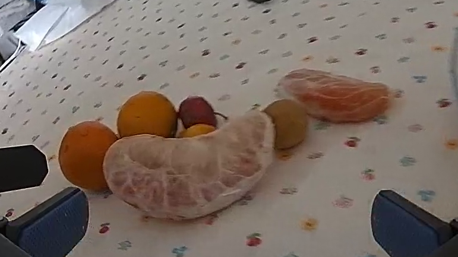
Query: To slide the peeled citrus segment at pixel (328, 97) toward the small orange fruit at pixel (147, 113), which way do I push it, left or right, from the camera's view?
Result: left
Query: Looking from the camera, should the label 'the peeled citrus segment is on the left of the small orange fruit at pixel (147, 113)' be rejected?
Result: yes
